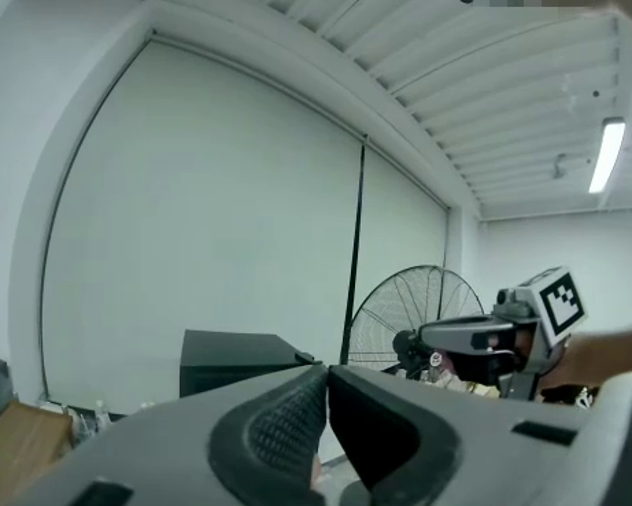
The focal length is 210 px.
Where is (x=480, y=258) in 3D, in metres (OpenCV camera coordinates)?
(2.715, 0.073, 2.870)

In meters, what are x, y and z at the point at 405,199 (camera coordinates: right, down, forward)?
(0.907, -0.553, 1.983)

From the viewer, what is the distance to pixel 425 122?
1686mm

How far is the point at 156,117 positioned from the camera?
83.3 centimetres

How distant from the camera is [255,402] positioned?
0.228 ft

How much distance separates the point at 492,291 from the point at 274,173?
11.565ft

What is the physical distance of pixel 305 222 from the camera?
1.290 m

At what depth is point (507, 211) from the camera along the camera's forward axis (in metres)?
2.574

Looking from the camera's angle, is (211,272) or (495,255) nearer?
(211,272)

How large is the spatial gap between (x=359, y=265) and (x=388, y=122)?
49.75 inches

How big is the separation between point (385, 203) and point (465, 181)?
1.679m

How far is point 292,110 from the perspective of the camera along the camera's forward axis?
4.274 ft

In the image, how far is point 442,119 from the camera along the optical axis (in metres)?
1.587

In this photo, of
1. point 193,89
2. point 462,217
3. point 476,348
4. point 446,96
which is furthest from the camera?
point 462,217

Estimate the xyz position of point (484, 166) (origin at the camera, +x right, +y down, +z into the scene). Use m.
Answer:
(2.039, -1.074, 1.994)

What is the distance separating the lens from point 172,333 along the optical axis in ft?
2.765

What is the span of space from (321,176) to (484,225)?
10.526 ft

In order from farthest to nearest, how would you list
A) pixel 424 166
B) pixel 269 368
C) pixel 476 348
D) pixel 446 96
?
pixel 424 166 → pixel 446 96 → pixel 269 368 → pixel 476 348

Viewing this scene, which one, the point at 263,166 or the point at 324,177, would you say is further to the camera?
the point at 324,177

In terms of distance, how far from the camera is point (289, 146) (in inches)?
50.01

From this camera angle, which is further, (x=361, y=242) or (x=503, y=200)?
(x=503, y=200)

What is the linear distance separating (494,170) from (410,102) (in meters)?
1.488

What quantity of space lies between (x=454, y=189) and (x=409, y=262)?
134.5 centimetres
